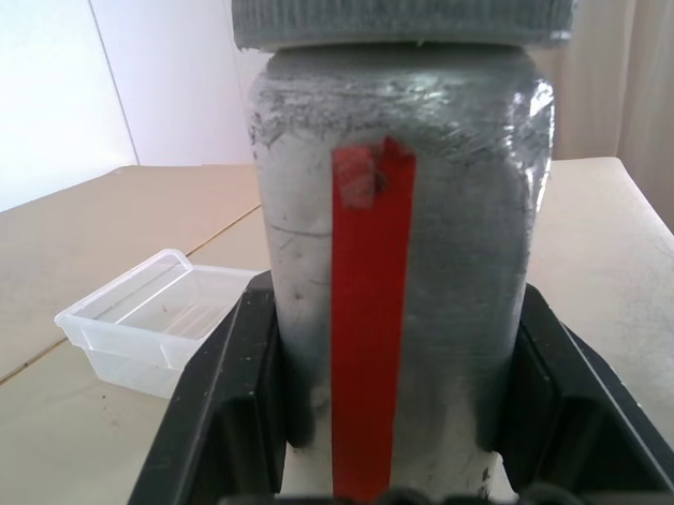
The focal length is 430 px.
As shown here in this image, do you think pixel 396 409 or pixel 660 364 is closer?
pixel 396 409

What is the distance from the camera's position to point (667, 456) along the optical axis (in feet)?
0.19

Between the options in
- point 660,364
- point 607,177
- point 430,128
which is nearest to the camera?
point 430,128

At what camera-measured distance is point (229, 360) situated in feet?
0.21

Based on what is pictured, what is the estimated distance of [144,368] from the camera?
20.8cm

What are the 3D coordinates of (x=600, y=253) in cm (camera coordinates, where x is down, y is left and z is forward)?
(0.1, -19.7, 31.2)

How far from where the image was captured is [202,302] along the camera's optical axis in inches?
11.73

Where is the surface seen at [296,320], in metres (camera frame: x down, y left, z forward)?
(0.010, 0.006, 0.064)

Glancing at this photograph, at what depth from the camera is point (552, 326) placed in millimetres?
69

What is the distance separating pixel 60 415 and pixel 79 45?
69.1 centimetres

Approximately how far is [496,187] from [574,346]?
3.0cm

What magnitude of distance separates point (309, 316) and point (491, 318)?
26 millimetres

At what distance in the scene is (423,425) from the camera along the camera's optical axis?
0.216 feet

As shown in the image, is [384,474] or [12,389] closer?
[384,474]

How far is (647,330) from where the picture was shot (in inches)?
8.94

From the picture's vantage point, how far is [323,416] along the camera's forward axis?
0.227 ft

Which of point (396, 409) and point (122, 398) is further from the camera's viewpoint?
point (122, 398)

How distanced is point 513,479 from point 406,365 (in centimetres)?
3.0

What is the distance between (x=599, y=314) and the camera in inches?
9.72

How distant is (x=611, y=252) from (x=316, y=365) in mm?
321

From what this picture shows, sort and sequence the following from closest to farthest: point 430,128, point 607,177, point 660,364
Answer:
point 430,128 → point 660,364 → point 607,177

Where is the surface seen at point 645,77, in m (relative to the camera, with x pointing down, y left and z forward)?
(-0.387, -0.681, 0.918)

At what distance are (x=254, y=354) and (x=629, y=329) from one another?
242 mm
